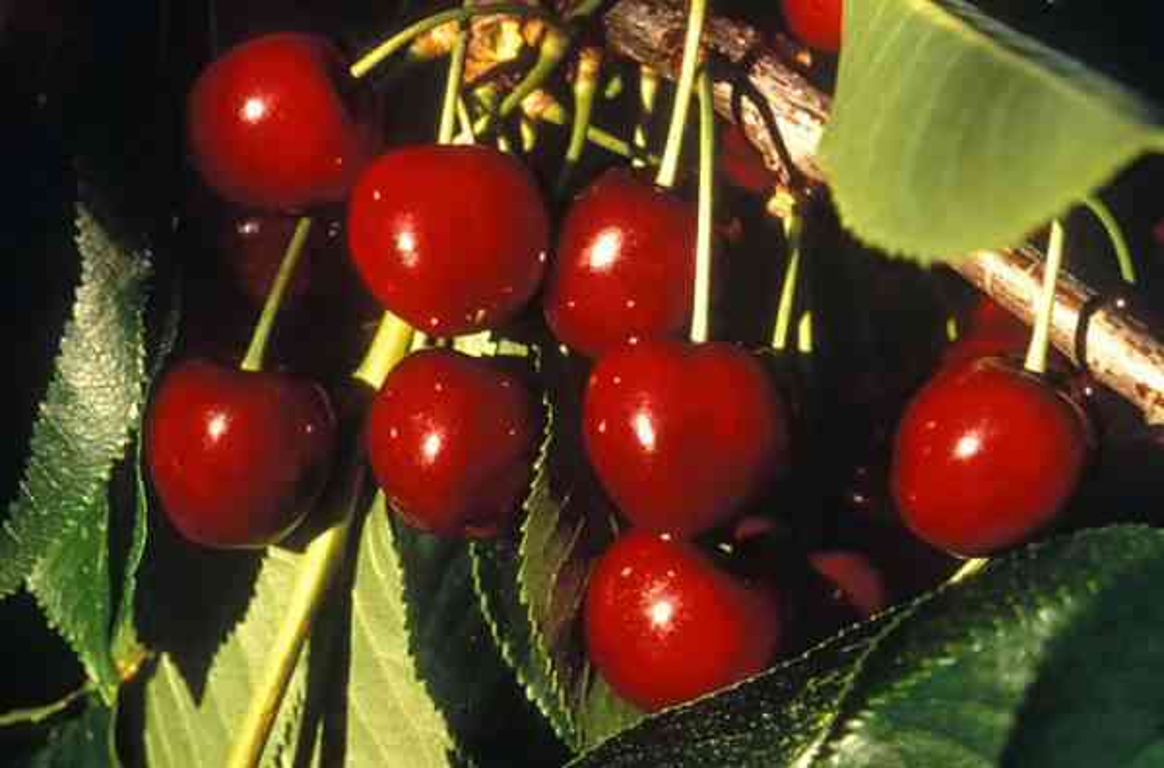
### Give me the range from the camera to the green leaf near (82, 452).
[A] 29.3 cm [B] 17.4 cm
A

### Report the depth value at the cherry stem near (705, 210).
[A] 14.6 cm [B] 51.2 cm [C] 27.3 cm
C

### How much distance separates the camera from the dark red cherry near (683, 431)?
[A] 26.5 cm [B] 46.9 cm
A

